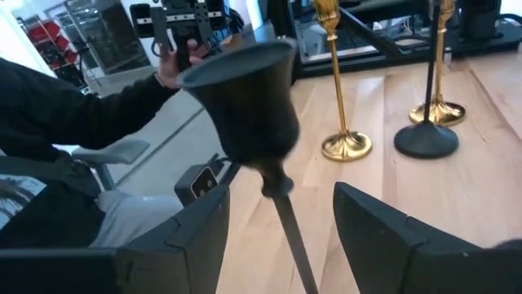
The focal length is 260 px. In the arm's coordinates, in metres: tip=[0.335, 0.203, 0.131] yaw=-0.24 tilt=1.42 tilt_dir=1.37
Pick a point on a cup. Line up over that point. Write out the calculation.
Cup: pixel (244, 90)
Where the gripper would land: (283, 193)
Error right in the picture ≈ 0.000 m
Error up in the picture ≈ -0.023 m (measured in the arm's xy plane; from this camera angle, the point appears above the landing spot)
Picture right, in the arm's axes = (cos(yaw), sin(yaw)) = (cos(-0.24), sin(-0.24)) = (0.971, -0.238)
Picture up, in the arm's axes = (-sin(yaw), cos(yaw)) = (0.238, 0.971)
Move = error right · picture right + error up · picture up = 0.000 · (0.971, -0.238) + (-0.023) · (0.238, 0.971) = (-0.005, -0.022) m
New position = tip + move = (0.335, 0.203) + (-0.005, -0.022) = (0.330, 0.181) m
Length of the move = √((-0.005)² + (-0.022)²) = 0.023 m
Lined up to begin with (within 0.02 m)? 0.023 ≥ 0.02, so no
